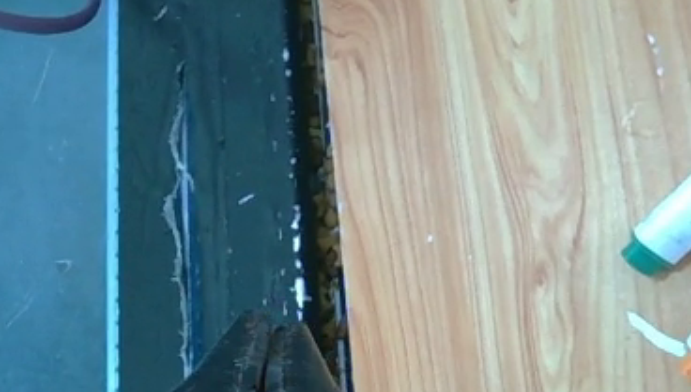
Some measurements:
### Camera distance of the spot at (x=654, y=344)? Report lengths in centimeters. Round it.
21 centimeters

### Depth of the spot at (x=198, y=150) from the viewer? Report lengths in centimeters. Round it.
35 centimeters

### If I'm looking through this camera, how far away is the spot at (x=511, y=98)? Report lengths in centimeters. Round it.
25 centimeters

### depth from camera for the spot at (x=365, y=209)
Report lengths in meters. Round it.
0.28 meters

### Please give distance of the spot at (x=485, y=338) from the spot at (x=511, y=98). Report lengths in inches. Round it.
3 inches

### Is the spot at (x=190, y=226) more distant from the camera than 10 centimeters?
yes

